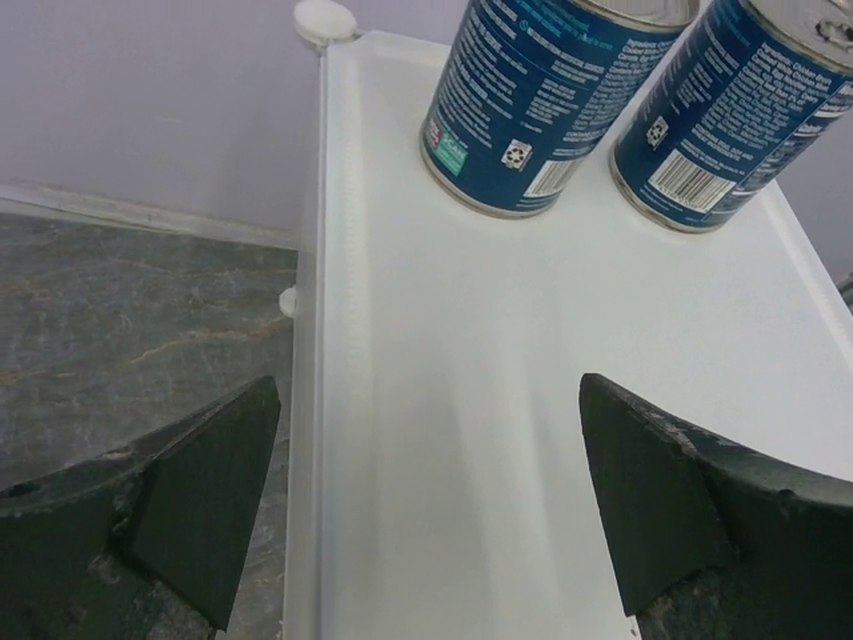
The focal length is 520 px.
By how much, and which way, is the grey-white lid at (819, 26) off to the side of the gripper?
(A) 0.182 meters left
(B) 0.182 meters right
B
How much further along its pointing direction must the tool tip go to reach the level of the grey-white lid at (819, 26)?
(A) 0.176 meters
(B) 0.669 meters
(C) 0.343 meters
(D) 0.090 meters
A
